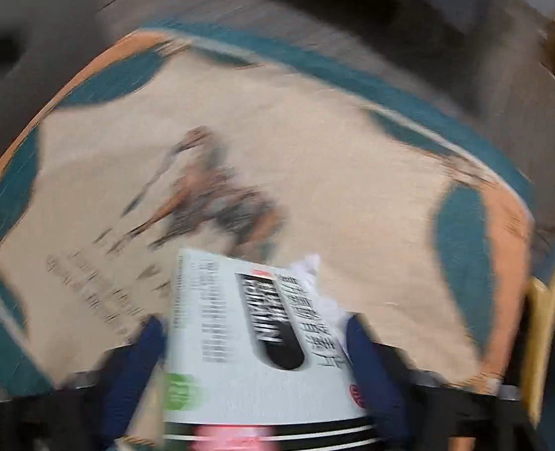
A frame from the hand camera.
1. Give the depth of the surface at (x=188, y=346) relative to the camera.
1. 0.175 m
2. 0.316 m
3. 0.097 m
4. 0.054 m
3. 0.097 m
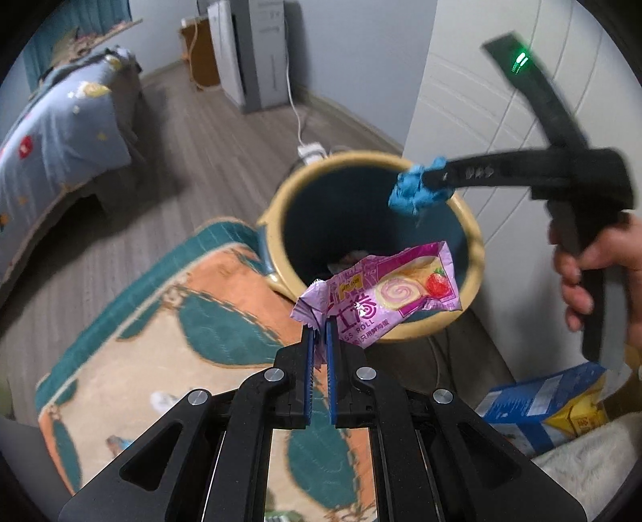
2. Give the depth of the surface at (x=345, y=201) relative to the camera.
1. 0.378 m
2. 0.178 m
1. 0.378 m
